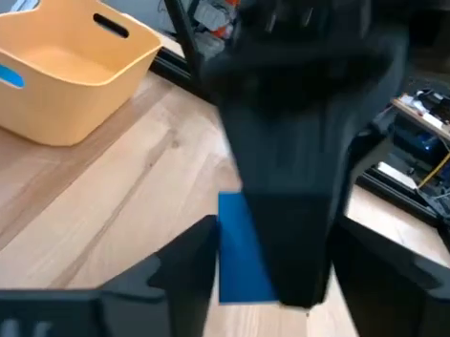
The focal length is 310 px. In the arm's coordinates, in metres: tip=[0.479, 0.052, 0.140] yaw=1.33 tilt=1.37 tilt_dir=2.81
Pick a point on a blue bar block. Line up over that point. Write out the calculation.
Blue bar block: at (246, 287)
Spot straight below the gripper: (271, 226)
Error right in the picture ~ -0.004 m
Error up in the picture ~ -0.020 m
Picture right, in the arm's axes = (cos(yaw), sin(yaw)) = (cos(1.33), sin(1.33)) = (0.238, 0.971)
Picture up, in the arm's axes = (-sin(yaw), cos(yaw)) = (-0.971, 0.238)
Move = error right * picture right + error up * picture up = -0.004 * (0.238, 0.971) + (-0.020) * (-0.971, 0.238) = (0.018, -0.009) m
Target = tip + move = (0.479, 0.052) + (0.018, -0.009) = (0.497, 0.043) m
Length of the move = sqrt(0.018**2 + (-0.009)**2) = 0.02012 m
Already lined up (within 0.02 m)? 0.02012 >= 0.02, so no
